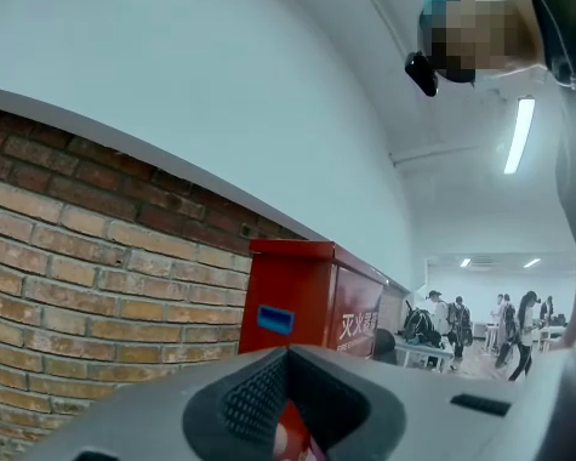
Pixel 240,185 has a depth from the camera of 0.447 metres.
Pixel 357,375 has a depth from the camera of 0.062 metres.
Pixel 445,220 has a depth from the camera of 2.678 metres.
